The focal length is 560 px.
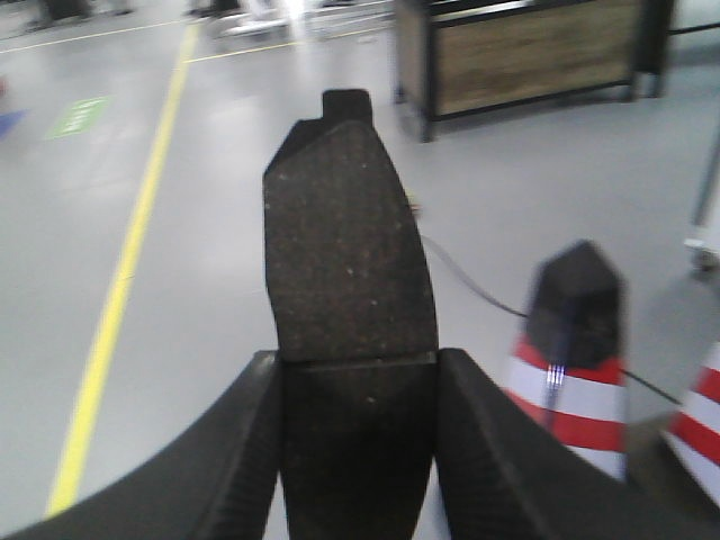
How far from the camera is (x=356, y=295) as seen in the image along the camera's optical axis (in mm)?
118

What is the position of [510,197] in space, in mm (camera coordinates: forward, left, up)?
(2310, -628, 230)

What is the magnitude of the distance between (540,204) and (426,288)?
7.375 feet

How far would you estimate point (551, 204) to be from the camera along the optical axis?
223.1 cm

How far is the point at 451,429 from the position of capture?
0.10 metres

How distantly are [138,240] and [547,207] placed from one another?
167.8 centimetres

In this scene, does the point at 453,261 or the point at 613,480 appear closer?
the point at 613,480

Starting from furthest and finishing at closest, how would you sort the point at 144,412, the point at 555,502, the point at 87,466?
the point at 144,412 > the point at 87,466 > the point at 555,502

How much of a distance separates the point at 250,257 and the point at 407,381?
2057 millimetres

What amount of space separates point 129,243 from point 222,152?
0.89 m

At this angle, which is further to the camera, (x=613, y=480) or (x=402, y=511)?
(x=402, y=511)

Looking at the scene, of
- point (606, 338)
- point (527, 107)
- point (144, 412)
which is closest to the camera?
point (606, 338)

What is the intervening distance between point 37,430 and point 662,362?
5.570 feet

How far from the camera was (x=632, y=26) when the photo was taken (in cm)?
270.9

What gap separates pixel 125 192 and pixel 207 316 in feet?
3.92

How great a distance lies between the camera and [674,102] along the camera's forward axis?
288.4 centimetres

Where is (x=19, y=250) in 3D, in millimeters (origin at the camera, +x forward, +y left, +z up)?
(2379, 1444, 10)

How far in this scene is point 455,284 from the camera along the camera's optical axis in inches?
74.09

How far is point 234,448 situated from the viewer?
0.263ft

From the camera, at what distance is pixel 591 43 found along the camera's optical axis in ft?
8.94

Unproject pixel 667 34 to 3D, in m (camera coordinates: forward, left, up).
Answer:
(2.737, -1.513, 1.074)

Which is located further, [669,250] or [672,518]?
[669,250]

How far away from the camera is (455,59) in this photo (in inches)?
103.46
